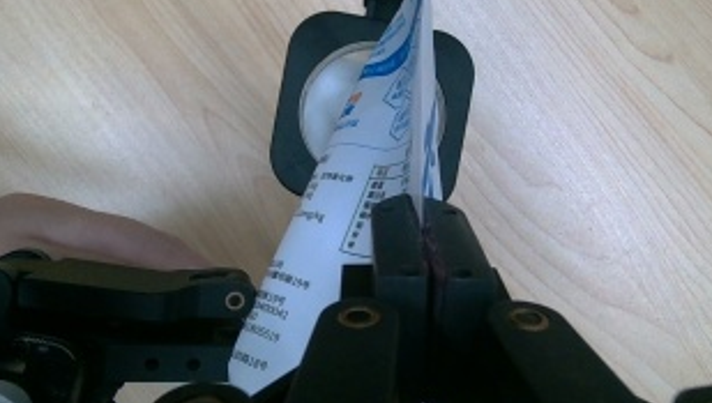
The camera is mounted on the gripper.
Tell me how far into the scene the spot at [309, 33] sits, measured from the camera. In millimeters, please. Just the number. 194
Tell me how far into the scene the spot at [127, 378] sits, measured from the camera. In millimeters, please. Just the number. 126
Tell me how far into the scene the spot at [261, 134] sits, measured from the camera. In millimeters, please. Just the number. 276
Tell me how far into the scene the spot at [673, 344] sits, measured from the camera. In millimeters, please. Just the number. 277
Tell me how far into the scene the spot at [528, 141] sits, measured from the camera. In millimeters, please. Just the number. 277
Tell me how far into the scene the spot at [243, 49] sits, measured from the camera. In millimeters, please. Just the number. 276
